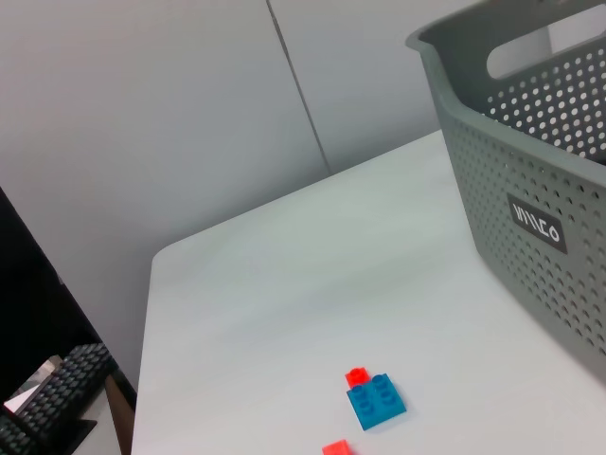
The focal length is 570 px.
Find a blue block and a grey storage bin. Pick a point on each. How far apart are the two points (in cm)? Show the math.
Blue block: at (376, 401), depth ~ 39.3 cm
Grey storage bin: at (493, 161), depth ~ 35.9 cm
Offset in the image plane ~ 17.4 cm
Depth offset = 39.3 - 35.9 = 3.4 cm
Distance = sqrt(offset in the image plane**2 + depth offset**2) = sqrt(17.4**2 + 3.4**2) = 17.7 cm
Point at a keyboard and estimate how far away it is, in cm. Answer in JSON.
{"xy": [48, 403], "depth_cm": 90.4}
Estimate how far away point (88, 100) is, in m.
0.72
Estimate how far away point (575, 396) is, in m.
0.35
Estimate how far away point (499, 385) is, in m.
0.38
